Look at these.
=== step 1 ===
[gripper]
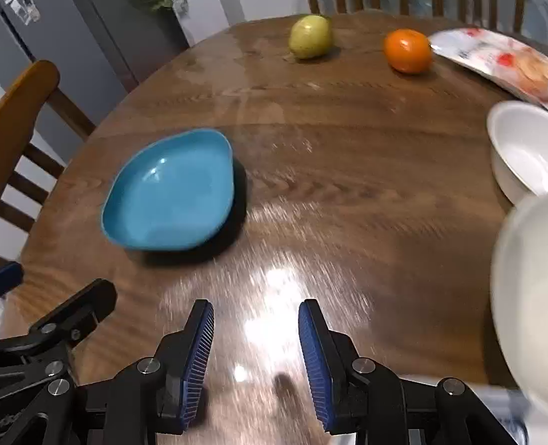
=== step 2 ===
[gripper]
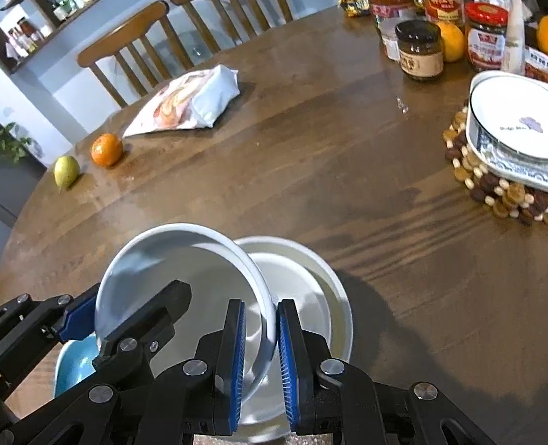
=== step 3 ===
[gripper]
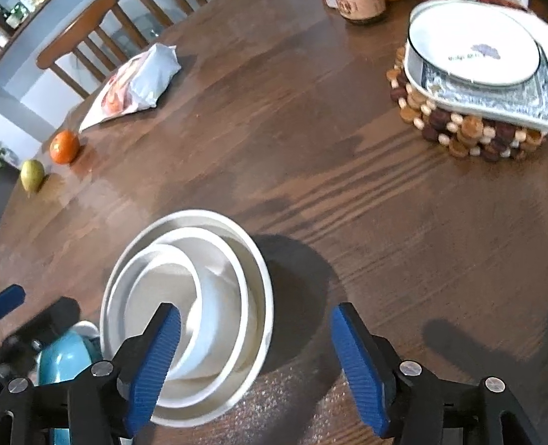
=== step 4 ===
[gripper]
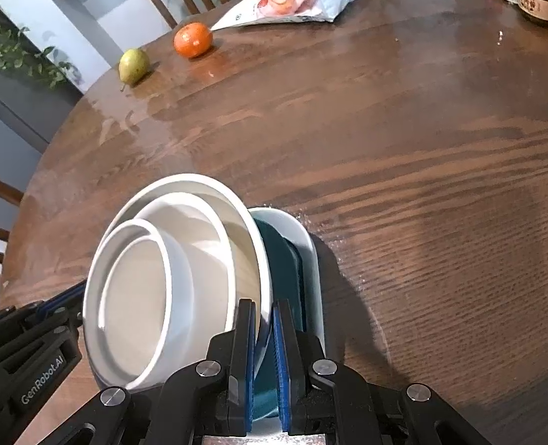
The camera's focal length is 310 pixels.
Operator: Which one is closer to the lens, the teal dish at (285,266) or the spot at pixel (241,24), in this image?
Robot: the teal dish at (285,266)
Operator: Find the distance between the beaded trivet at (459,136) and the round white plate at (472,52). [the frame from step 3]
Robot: about 86 millimeters
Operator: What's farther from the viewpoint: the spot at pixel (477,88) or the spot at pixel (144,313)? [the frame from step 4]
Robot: the spot at pixel (477,88)
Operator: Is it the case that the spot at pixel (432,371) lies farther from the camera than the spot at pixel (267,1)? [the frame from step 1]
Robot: no
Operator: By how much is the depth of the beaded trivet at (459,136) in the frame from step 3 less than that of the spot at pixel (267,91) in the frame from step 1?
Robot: 172 millimeters
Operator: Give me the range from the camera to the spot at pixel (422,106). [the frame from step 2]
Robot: about 316 millimeters
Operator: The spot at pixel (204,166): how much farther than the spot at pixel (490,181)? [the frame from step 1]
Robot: about 66 millimeters
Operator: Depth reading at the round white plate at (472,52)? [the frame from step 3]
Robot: about 188 millimeters
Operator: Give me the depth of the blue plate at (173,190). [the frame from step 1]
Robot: about 289 millimeters
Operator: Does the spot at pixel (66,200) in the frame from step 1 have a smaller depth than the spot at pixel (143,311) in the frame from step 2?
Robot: no
